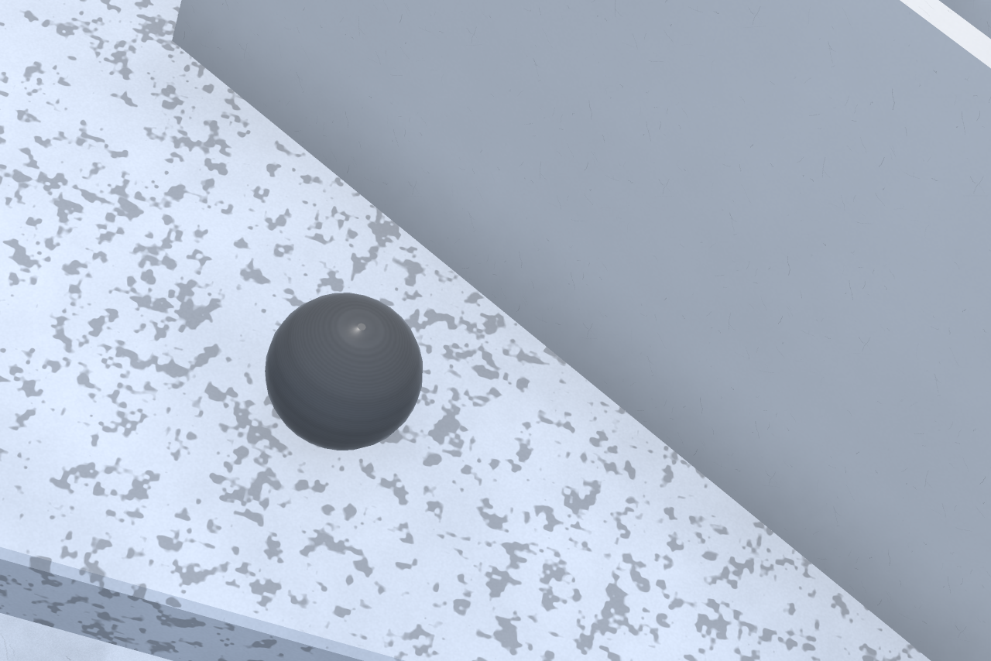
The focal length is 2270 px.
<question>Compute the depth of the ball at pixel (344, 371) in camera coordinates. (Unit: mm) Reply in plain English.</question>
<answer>The depth of the ball at pixel (344, 371) is 553 mm.</answer>
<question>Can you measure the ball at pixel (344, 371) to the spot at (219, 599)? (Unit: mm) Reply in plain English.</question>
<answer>The Euclidean distance from the ball at pixel (344, 371) to the spot at (219, 599) measures 63 mm.</answer>
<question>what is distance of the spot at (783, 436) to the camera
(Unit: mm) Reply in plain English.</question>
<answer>Along the camera's viewing axis, the spot at (783, 436) is 582 mm out.</answer>
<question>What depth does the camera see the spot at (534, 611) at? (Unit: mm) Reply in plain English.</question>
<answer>The range from the camera to the spot at (534, 611) is 571 mm.</answer>
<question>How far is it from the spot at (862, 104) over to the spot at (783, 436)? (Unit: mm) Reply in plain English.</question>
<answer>A string stretched from the spot at (862, 104) to the spot at (783, 436) would measure 110 mm.</answer>
